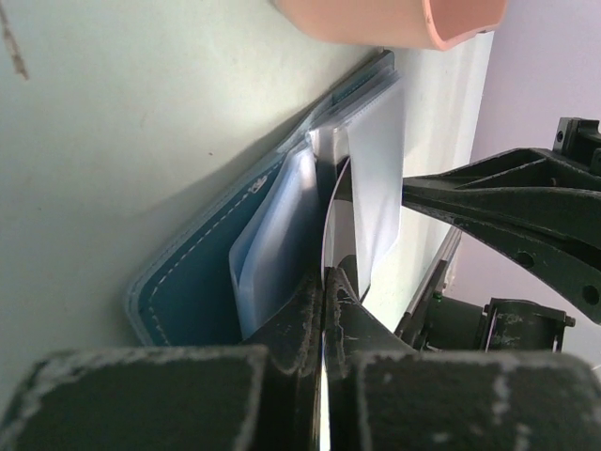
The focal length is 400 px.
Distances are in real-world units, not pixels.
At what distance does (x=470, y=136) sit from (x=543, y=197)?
1.378 feet

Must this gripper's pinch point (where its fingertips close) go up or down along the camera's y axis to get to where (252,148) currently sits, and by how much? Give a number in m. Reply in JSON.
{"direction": "up", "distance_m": 0.039}

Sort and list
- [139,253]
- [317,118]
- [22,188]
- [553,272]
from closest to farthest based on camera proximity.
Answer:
[22,188] → [139,253] → [317,118] → [553,272]

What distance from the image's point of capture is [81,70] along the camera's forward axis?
0.221 feet

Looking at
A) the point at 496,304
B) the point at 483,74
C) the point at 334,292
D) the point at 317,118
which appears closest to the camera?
the point at 334,292

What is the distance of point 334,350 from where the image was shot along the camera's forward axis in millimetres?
74

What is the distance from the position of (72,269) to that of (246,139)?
53mm

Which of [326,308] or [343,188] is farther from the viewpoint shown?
[343,188]

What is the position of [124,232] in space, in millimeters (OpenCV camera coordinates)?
(-34, 1, 82)

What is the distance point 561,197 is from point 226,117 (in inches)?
5.50

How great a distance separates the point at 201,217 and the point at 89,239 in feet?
0.095

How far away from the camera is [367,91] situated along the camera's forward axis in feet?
0.525

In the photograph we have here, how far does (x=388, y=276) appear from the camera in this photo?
0.963 feet

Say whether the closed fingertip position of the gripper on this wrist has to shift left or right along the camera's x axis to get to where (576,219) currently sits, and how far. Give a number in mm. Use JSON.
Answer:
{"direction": "right", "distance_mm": 102}

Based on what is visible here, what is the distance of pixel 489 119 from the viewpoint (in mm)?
641

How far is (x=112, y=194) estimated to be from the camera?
0.254ft

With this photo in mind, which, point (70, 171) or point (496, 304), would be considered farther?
point (496, 304)

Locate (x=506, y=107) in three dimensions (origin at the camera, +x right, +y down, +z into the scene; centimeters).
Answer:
(33.0, -18.9, 62.1)

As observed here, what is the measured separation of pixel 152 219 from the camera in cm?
8.7

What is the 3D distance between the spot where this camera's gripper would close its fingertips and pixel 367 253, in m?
0.045

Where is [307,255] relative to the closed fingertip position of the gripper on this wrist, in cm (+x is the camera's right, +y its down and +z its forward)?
(-0.7, -0.8, -1.0)

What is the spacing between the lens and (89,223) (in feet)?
0.245

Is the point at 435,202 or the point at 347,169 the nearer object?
the point at 347,169

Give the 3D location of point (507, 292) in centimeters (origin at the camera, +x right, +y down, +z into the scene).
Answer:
(39.1, 12.7, 73.2)

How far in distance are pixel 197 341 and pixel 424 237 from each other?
12.83 inches

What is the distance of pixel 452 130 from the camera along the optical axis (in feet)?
1.310

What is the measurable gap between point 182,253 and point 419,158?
0.239m
